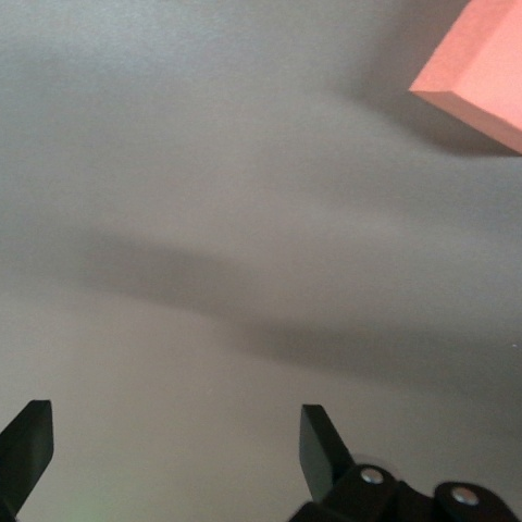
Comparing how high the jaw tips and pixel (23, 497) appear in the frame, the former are higher.
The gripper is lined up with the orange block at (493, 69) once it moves 10 cm right and 13 cm up.
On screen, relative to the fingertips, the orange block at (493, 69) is higher.
